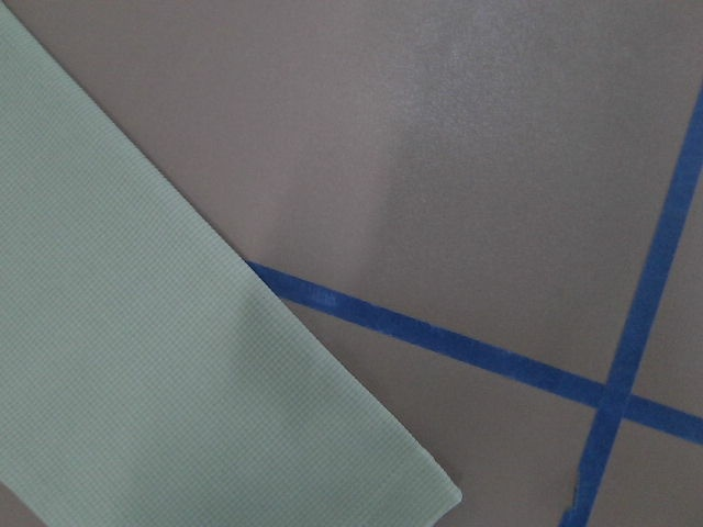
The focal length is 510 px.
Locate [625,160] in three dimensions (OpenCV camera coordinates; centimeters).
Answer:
(11.1, -4.1, 20.6)

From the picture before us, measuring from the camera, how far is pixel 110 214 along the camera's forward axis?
215 mm

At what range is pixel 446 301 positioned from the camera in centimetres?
20.5

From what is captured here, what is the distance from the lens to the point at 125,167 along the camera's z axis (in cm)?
21.5

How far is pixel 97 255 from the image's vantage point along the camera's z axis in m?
0.214

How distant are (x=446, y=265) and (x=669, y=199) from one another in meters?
0.093

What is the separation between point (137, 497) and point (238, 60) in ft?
0.611

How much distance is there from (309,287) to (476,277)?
0.068 metres

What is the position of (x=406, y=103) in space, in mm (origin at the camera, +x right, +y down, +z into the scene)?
(23, -66, 212)

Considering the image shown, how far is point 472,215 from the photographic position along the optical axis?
20.7 cm

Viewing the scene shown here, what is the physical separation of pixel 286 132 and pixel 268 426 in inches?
4.79

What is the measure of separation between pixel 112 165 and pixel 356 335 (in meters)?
0.126

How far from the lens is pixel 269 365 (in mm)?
207

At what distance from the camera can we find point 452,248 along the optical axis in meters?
0.207

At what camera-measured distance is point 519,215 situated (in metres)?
0.207

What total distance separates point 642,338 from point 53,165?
9.99 inches

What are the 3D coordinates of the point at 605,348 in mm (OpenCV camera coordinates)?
(100, 34, 201)

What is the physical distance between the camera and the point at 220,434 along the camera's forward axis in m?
0.206
